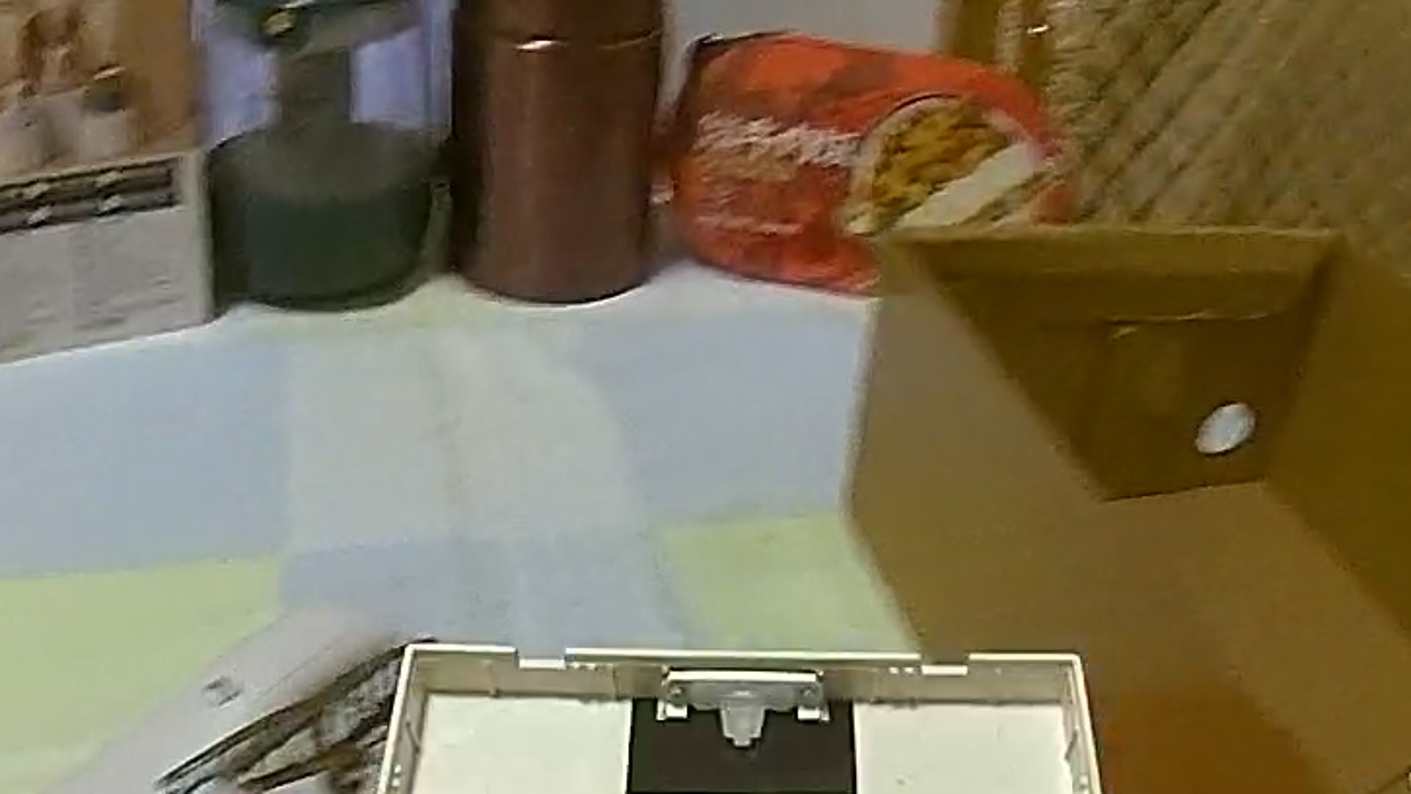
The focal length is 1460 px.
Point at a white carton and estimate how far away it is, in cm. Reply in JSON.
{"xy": [67, 146], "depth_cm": 59.1}
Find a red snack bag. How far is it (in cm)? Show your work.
Pixel: (855, 162)
Edge pixels: (667, 141), (1066, 199)
Size in pixels = √((1066 − 667)² + (199 − 141)²) = 403 px
Actual size ≈ 21.4 cm
Depth = focal length × actual size / size in pixels = 1460 × 21.4 / 403 = 77.5 cm
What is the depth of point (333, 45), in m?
0.632
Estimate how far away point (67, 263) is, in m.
0.623
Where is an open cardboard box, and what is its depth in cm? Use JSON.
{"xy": [1281, 532], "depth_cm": 62.3}
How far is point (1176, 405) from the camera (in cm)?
60.9
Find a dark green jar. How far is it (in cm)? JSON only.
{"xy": [320, 146], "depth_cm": 66.2}
